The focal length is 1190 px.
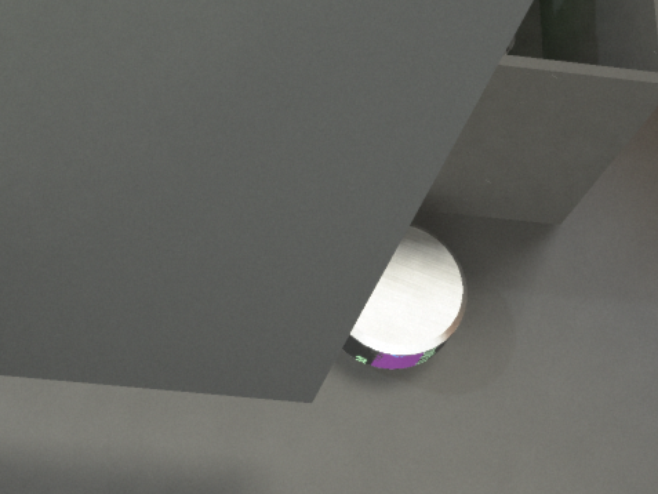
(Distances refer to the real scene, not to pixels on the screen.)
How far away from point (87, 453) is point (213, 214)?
0.303 meters

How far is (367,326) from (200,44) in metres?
0.388

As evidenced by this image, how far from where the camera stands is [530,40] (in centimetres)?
82.3

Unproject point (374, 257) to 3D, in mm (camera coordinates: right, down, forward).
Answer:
(16, 4, 427)

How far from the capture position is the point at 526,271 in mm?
752

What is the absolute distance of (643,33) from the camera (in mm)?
648

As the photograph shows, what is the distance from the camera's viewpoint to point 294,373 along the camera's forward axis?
548 mm

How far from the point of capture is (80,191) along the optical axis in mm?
387

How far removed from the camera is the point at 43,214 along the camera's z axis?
404mm

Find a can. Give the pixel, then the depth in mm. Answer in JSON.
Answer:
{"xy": [411, 305], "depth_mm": 690}

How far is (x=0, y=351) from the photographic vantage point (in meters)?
0.536

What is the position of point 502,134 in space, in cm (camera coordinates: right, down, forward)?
(9.7, -6.3, 66.8)

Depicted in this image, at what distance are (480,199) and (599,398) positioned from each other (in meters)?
0.141

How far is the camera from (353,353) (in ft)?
2.292
